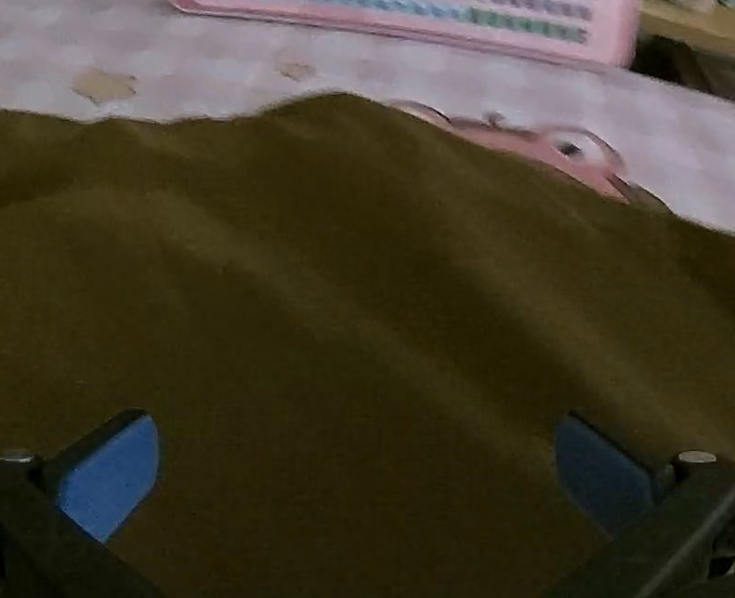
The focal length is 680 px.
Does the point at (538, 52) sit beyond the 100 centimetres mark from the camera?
No.
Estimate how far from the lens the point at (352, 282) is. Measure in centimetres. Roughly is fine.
23 centimetres.
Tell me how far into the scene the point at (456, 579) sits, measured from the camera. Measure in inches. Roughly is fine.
7 inches.
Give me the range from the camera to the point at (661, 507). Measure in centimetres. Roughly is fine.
8 centimetres.
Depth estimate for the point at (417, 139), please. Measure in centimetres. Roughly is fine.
27 centimetres.
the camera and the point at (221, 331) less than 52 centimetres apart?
Yes.
